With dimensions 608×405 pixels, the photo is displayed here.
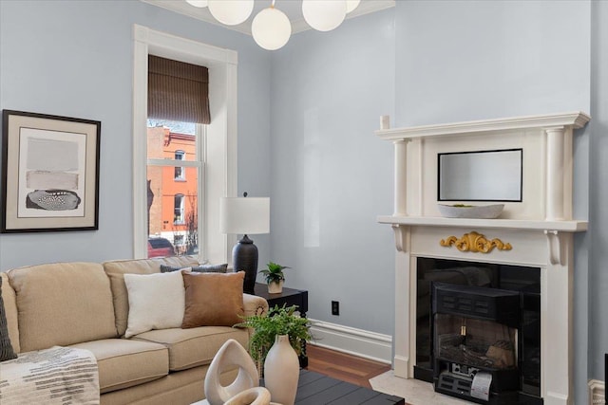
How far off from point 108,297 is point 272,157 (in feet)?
7.53

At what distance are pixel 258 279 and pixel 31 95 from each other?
97.8 inches

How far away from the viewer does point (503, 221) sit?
305 centimetres

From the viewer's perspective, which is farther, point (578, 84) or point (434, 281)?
point (434, 281)

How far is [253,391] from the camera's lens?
72.6 inches

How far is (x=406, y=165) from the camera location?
11.9 feet

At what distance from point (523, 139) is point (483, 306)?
3.57 ft

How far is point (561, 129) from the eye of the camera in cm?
289

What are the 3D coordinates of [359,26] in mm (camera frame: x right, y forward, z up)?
(471, 4258, 1497)

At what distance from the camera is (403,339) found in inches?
144

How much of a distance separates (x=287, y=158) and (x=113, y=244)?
1816 millimetres

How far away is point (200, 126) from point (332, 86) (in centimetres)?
127

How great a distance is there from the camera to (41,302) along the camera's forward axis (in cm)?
282

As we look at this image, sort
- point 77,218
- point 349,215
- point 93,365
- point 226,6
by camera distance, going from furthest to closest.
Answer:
1. point 349,215
2. point 77,218
3. point 93,365
4. point 226,6

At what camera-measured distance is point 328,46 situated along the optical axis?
14.7 feet

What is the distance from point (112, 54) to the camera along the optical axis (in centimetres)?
373

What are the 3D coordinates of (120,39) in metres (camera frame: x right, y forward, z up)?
(-1.38, 3.77, 1.23)

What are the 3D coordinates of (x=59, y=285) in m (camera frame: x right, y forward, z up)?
(-1.43, 2.93, -0.48)

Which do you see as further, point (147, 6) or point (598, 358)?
point (147, 6)

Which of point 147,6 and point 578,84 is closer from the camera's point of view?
point 578,84

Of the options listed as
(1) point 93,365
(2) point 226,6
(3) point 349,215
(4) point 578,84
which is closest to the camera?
(2) point 226,6

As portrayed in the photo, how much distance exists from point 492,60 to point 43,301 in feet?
10.3

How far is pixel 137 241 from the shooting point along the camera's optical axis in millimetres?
3877
